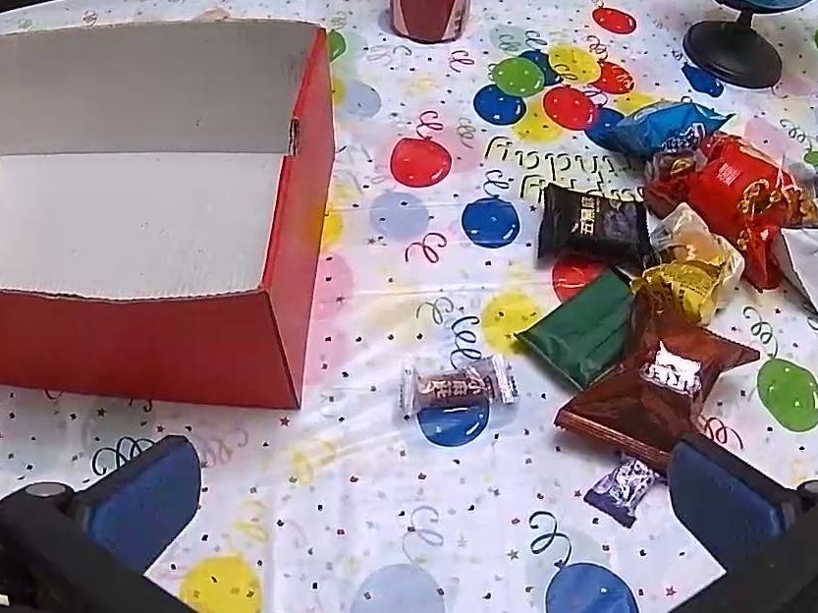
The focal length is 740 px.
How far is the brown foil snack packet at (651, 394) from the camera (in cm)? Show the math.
Real size ~ 7.5 cm
Endpoints: (616, 447), (697, 327)
Size in the image = sqrt((697 - 616)**2 + (447 - 327)**2) = 145 px
Distance from the camera = focal length * real size / size in the image = 740 * 7.5 / 145 = 38.3 cm
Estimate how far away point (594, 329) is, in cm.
41.9
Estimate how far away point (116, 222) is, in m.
0.469
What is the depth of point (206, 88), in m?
0.472
